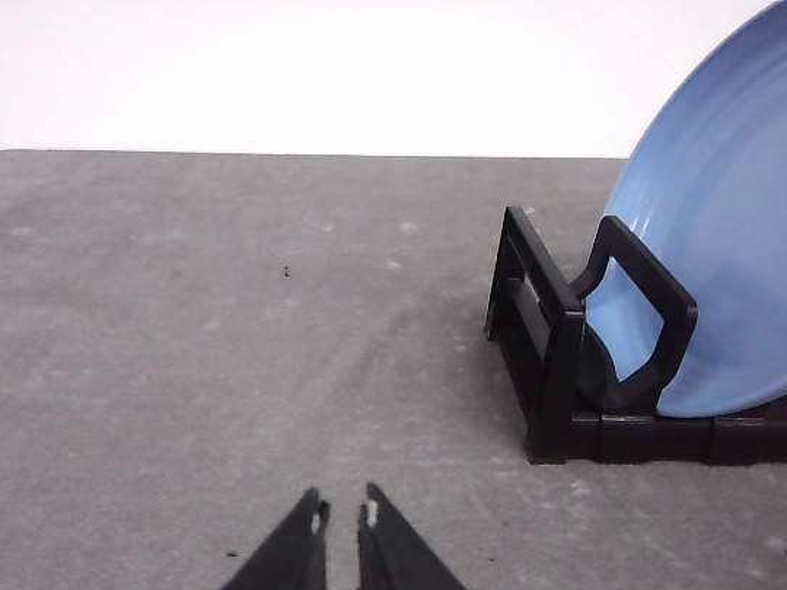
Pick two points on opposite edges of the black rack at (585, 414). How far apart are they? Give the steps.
Actual size ~ 10.6 cm
Edge pixels: (637, 460), (639, 240)
Size in the image = sqrt((639 - 637)**2 + (460 - 240)**2) = 220 px
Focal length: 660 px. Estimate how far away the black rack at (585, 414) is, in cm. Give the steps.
Depth = focal length * actual size / size in the image = 660 * 10.6 / 220 = 31.8 cm
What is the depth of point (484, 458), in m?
0.31
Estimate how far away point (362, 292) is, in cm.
44.7
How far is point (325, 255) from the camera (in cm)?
49.8
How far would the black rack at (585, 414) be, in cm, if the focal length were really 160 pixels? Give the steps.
Depth = focal length * actual size / size in the image = 160 * 10.6 / 220 = 7.7 cm
